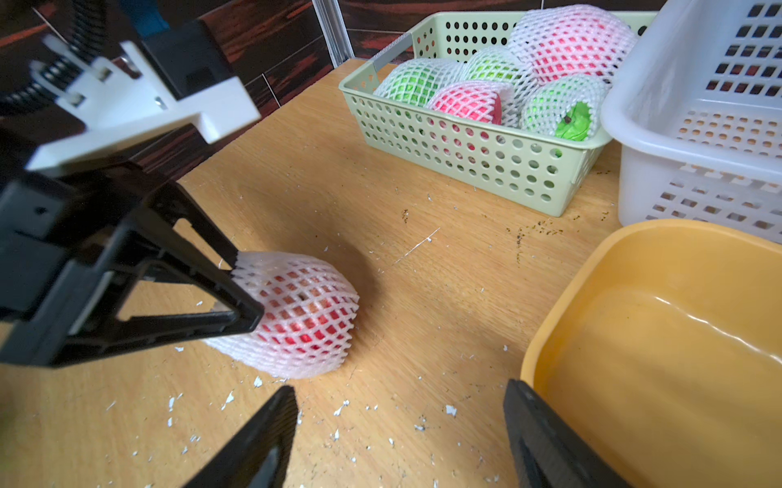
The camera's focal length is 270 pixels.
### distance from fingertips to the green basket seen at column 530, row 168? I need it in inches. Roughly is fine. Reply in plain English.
Straight-line range from the fingertips to the green basket seen at column 530, row 168: 8 inches.

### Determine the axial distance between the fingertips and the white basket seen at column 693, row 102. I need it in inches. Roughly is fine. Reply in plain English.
The approach-axis offset between the TCP and the white basket seen at column 693, row 102 is 10 inches.

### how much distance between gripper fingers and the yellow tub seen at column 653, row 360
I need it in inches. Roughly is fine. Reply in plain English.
Right now, the yellow tub is 7 inches from the gripper tips.

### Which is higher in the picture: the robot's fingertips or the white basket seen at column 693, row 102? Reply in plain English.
In the picture, the white basket seen at column 693, row 102 appears higher than the robot's fingertips.

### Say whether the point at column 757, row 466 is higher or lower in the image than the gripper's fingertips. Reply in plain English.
The point at column 757, row 466 is lower in the image.

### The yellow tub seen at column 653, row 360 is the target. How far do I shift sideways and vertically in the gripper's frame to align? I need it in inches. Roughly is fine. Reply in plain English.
The alignment correction needed for the yellow tub seen at column 653, row 360 in the end effector's frame is 6 inches right and 2 inches down.

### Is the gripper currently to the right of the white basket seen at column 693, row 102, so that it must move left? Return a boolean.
false

